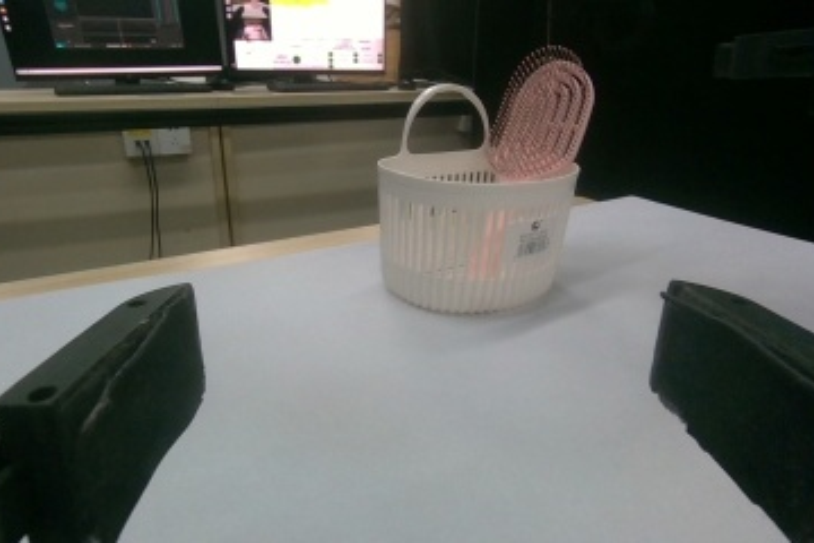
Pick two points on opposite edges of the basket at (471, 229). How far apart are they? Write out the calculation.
True size ≈ 13.9 cm
Edge pixels: (378, 183), (563, 225)
Size in pixels = √((563 − 378)² + (225 − 183)²) = 190 px
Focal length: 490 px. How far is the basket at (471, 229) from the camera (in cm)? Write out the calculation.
Depth = focal length × true size ÷ size in pixels = 490 × 13.9 ÷ 190 = 35.8 cm
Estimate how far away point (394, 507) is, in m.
0.207
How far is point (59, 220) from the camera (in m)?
1.293
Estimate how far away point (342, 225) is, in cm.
172.0
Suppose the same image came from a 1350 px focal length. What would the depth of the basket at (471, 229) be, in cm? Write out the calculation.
Depth = focal length × true size ÷ size in pixels = 1350 × 13.9 ÷ 190 = 98.8 cm
